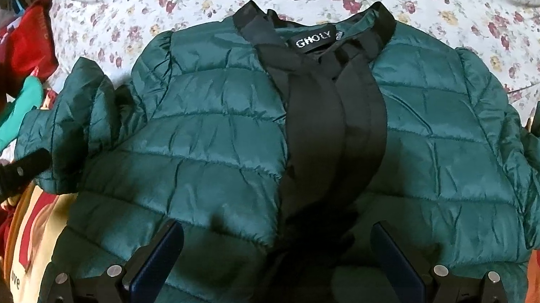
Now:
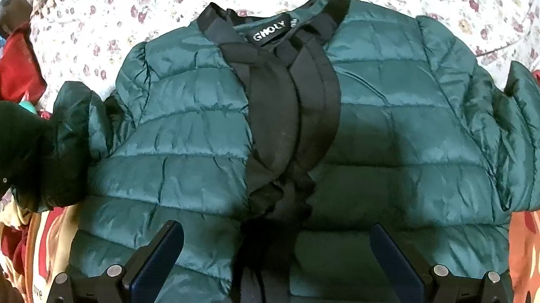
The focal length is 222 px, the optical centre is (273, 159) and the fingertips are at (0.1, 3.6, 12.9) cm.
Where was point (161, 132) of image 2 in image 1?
[177, 131]
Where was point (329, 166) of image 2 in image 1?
[373, 194]
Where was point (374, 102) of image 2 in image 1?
[418, 130]
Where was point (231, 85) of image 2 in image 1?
[266, 91]
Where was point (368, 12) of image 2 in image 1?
[413, 37]
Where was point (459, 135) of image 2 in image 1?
[495, 172]
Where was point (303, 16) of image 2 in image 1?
[349, 30]
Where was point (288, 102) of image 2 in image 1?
[332, 118]
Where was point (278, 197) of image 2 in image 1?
[314, 224]
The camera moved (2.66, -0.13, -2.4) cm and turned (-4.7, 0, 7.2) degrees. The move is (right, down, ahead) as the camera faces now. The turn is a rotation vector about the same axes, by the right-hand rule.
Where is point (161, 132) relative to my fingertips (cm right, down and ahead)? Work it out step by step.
Match in image 1: (177, 131)
Lens distortion: too large to triangulate
Depth by eye ≈ 21.4 cm
Right of the camera ≈ -12.0 cm
Down from the camera ≈ -2.9 cm
Offset = (right, down, depth) - fingertips = (-12.0, -2.9, 21.4) - (0.1, 3.6, 12.9) = (-12.1, -6.5, 8.5) cm
Between the fingers? no
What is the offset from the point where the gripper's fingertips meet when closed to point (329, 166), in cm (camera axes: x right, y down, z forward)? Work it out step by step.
Match in image 1: (373, 194)
Lens distortion: too large to triangulate
Depth by eye ≈ 16.2 cm
Right of the camera = (x - centre x) × depth / focal length = (329 - 273) × 16.2 / 222 = 4.1 cm
Down from the camera = (y - centre y) × depth / focal length = (166 - 159) × 16.2 / 222 = 0.5 cm
Offset = (right, down, depth) - fingertips = (4.1, 0.5, 16.2) - (0.1, 3.6, 12.9) = (4.0, -3.1, 3.3) cm
Between the fingers? no
